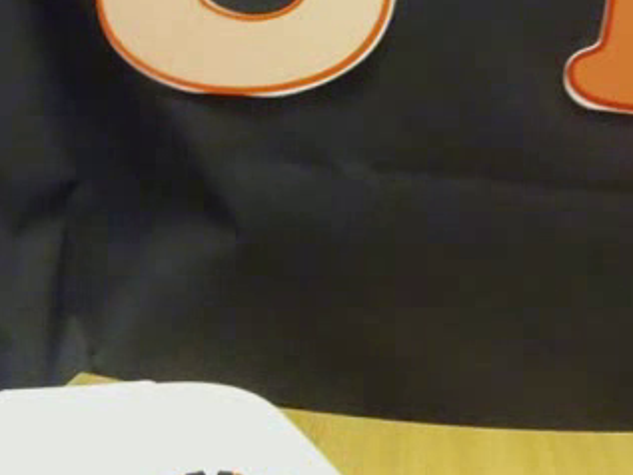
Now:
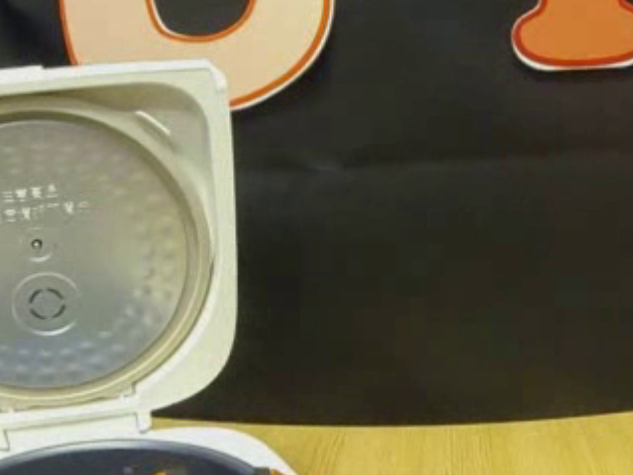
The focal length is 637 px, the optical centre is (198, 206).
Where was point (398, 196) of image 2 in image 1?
[420, 205]
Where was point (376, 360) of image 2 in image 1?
[366, 358]
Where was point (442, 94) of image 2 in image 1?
[484, 113]
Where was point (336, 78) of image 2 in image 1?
[380, 81]
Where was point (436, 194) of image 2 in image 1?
[457, 209]
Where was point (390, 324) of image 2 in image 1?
[386, 326]
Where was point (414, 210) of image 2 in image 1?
[433, 221]
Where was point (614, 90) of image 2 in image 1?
out of view
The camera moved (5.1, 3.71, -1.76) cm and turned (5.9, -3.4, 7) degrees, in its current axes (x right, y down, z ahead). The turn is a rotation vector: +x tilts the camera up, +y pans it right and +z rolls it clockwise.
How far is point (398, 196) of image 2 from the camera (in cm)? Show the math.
Same point in image 1: (420, 205)
Lens distortion: too large to triangulate
Depth ~ 52.8 cm
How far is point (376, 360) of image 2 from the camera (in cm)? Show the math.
Same point in image 1: (366, 358)
Lens distortion: too large to triangulate
Depth ~ 58.8 cm
